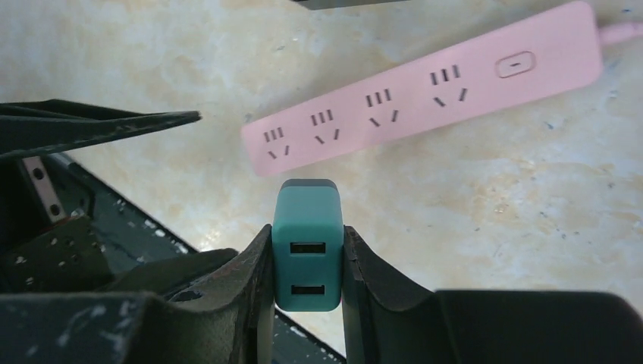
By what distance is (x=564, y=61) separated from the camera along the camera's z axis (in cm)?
17.3

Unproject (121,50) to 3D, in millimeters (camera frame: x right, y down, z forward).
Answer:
(-193, -129, 313)

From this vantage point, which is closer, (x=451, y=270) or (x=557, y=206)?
(x=557, y=206)

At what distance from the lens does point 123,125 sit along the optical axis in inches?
5.39

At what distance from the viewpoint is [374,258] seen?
101mm

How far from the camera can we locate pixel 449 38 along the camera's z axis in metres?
0.214

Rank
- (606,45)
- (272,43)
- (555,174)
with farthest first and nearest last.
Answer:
1. (272,43)
2. (555,174)
3. (606,45)

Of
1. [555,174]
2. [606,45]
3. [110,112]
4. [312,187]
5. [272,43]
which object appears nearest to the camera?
[312,187]

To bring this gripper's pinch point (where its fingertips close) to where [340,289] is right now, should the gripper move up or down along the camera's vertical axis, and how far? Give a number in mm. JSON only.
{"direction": "down", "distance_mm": 19}

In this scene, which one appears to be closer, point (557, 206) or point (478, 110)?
point (478, 110)

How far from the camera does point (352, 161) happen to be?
263mm

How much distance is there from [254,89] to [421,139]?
0.467ft

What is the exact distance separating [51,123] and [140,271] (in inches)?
3.64

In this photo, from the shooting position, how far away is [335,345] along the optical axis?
1.078ft

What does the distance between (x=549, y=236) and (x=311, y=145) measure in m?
0.180

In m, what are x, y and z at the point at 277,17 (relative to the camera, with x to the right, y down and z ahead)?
(-0.034, -0.128, 0.250)

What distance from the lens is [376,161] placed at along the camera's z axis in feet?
0.842

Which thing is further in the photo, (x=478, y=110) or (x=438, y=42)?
(x=438, y=42)

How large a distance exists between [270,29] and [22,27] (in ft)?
0.998

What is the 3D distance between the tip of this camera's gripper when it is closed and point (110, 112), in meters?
0.116

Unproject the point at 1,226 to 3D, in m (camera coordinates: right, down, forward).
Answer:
(-0.152, 0.020, 0.154)

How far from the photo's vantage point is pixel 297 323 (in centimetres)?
33.8

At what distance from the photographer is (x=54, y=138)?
0.124 meters

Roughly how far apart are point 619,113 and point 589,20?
65mm

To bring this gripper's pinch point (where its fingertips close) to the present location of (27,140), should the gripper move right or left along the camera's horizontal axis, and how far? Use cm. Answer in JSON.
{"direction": "left", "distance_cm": 10.4}

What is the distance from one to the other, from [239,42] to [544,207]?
261mm

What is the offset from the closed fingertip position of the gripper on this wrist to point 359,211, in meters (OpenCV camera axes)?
(0.035, 0.003, 0.126)
